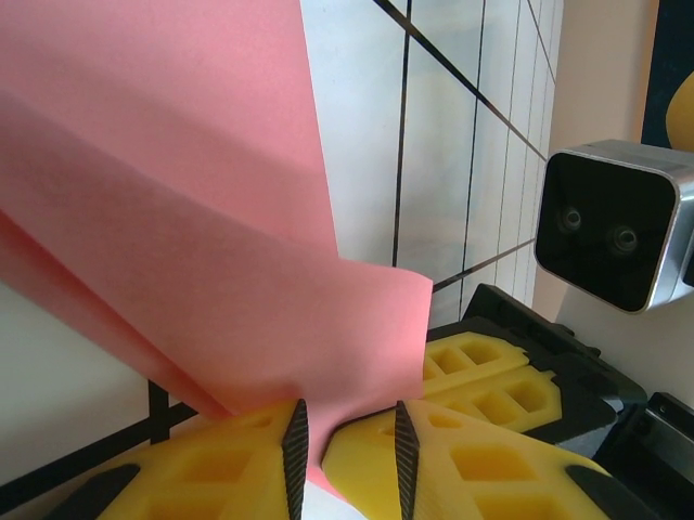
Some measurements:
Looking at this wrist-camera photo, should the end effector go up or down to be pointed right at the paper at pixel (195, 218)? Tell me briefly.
Up, in its own frame.
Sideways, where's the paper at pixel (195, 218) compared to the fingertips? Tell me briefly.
0.028 meters left or so.
